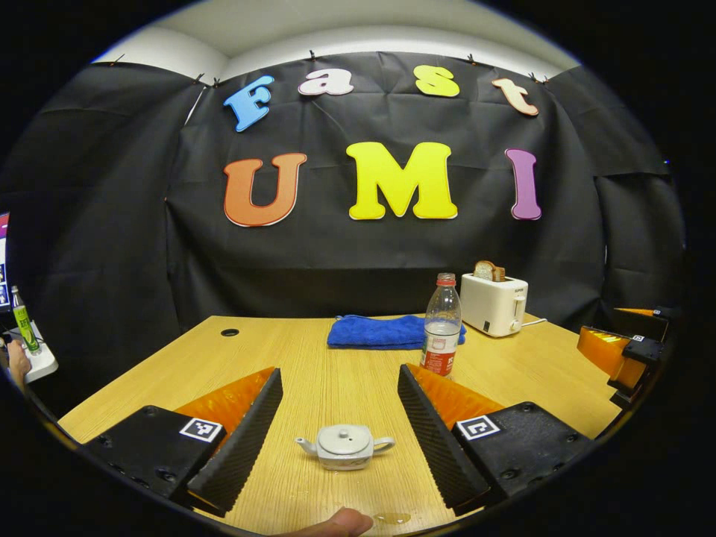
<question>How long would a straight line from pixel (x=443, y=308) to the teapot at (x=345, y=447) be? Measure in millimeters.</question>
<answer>~247mm</answer>
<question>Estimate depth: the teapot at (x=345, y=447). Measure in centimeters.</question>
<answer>~16.5cm</answer>
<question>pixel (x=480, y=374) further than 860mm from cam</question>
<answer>no</answer>
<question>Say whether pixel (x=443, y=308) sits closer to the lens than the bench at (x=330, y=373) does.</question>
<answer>yes</answer>
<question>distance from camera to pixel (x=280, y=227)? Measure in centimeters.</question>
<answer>~73.8cm</answer>
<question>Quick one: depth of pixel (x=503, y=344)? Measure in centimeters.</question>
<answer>~49.9cm</answer>
